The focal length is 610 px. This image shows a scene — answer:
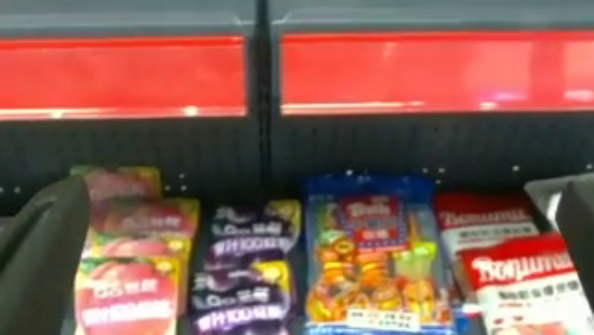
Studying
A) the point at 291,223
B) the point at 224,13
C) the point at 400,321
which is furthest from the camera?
the point at 291,223

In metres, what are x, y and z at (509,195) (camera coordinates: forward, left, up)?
(0.775, -0.272, -0.037)

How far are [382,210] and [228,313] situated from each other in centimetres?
22.0

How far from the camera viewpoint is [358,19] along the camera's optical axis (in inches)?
12.34

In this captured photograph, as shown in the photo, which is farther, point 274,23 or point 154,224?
point 154,224

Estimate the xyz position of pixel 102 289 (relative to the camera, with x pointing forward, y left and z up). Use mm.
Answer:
(642, 210, -133)

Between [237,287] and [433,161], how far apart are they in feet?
0.987

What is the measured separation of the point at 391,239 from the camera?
0.690m

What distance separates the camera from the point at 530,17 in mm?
312

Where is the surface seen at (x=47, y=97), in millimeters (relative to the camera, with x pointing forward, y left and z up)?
(313, 128, 36)

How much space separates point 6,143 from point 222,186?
27.2cm

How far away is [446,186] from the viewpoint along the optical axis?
802 millimetres

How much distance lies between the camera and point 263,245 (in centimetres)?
70.2

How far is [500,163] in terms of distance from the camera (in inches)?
31.10

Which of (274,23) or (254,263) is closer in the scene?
(274,23)

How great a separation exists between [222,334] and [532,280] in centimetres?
33.8

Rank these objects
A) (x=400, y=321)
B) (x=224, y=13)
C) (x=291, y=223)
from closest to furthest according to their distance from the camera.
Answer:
(x=224, y=13)
(x=400, y=321)
(x=291, y=223)

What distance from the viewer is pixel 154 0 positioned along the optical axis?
1.090 ft

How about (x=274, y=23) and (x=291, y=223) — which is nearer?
(x=274, y=23)

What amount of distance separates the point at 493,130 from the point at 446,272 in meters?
0.194

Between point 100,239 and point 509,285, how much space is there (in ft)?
1.518

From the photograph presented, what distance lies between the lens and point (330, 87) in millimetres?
316

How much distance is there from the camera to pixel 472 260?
2.195ft
